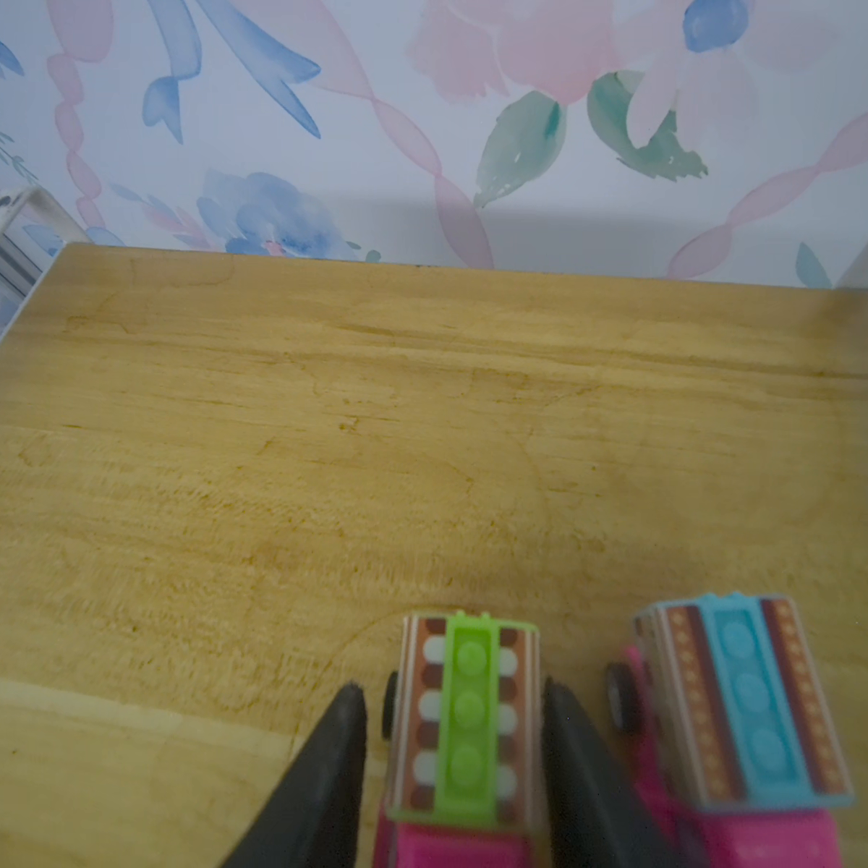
Question: For a person facing the camera, which one is on their left, the green roof at (x=466, y=722) or the blue roof at (x=745, y=699)?
A: the green roof
B: the blue roof
Answer: B

Question: With zero at the image's left edge, would a horizontal ruler reading at the blue roof at (x=745, y=699) exceed one at the green roof at (x=466, y=722)?
A: yes
B: no
Answer: A

